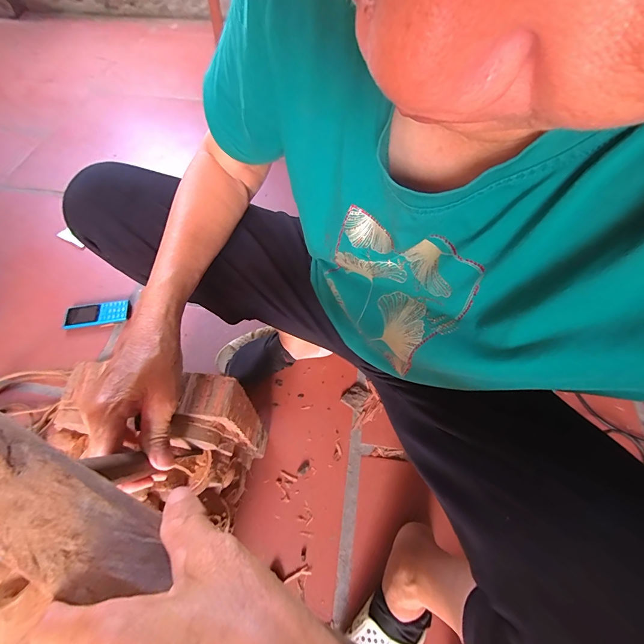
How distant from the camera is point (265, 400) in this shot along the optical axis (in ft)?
2.06

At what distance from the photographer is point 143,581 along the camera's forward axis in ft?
0.51

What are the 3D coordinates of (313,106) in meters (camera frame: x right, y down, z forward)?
(-0.006, -0.149, 0.231)

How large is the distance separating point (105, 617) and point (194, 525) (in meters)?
0.04

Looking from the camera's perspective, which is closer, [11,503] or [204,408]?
[11,503]

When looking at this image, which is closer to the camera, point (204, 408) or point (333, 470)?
point (204, 408)

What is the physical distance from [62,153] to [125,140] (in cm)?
18.1

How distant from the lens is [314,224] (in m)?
0.31

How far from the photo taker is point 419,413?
34.9 cm

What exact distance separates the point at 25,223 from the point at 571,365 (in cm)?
116.6

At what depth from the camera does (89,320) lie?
0.70 meters

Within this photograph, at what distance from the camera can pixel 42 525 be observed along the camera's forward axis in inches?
6.50

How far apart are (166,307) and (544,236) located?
0.28 meters

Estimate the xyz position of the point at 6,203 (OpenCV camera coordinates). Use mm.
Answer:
(-851, -318, 902)

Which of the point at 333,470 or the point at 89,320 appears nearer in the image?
the point at 333,470

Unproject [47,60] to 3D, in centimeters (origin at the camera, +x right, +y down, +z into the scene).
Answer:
(-107.2, -102.0, 130.6)

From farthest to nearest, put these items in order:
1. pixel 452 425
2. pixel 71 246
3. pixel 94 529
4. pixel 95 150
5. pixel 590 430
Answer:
pixel 95 150 → pixel 71 246 → pixel 452 425 → pixel 590 430 → pixel 94 529

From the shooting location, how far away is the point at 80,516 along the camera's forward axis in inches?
6.62

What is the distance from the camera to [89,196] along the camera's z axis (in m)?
0.38

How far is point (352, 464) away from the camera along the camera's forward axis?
57.4 cm

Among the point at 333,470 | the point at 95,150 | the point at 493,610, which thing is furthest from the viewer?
the point at 95,150

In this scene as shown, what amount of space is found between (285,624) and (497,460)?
8.80 inches

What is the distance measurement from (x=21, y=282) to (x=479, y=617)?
1.00 m
